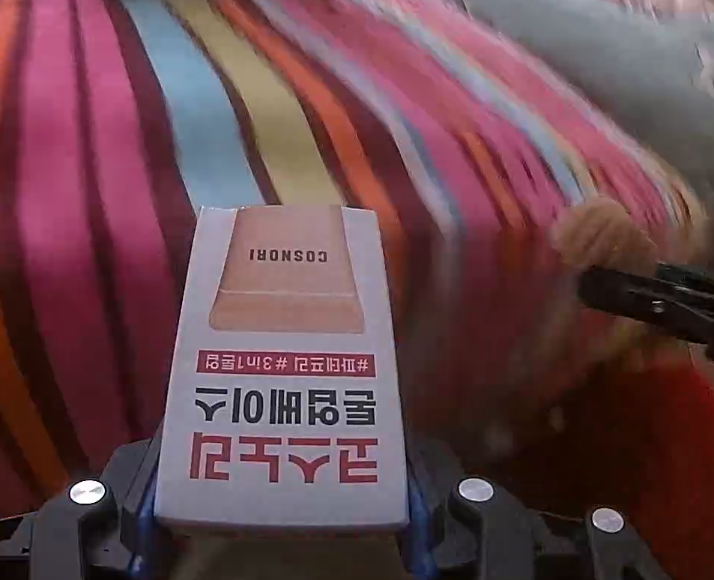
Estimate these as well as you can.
- depth from camera for the surface at 156,484
I need it in cm. Digits only.
= 7.4
- Need to know the nearer one: the surface at 324,169 or the surface at 84,372.
= surface at 84,372
- Along the viewing direction, how far away is the surface at 627,249? I need it in cm. Digits only.
= 18.1
- What's farther from the viewpoint: the surface at 354,82 or the surface at 64,288?
= surface at 354,82
- distance camera the surface at 73,300
I need it in cm. Digits only.
= 12.9
